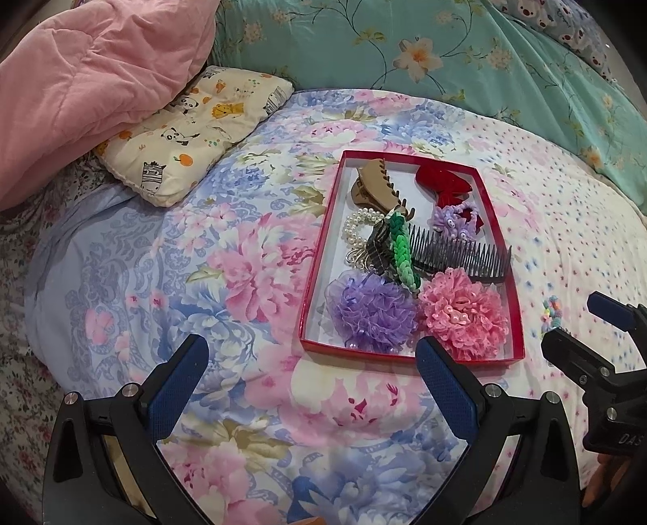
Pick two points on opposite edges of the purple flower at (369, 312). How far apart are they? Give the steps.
Actual span ≈ 6.7 cm
Edges: (362, 350), (377, 274)
Span in the image = sqrt((377 - 362)^2 + (350 - 274)^2) = 77 px
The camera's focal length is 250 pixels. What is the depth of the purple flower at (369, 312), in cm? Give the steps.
Distance from the camera = focal length * actual span / span in the image = 250 * 6.7 / 77 = 21.8 cm
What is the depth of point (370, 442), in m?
0.164
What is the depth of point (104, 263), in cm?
28.0
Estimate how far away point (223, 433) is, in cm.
17.3
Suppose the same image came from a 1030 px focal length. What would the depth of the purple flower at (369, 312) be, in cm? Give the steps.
Distance from the camera = focal length * actual span / span in the image = 1030 * 6.7 / 77 = 89.6 cm
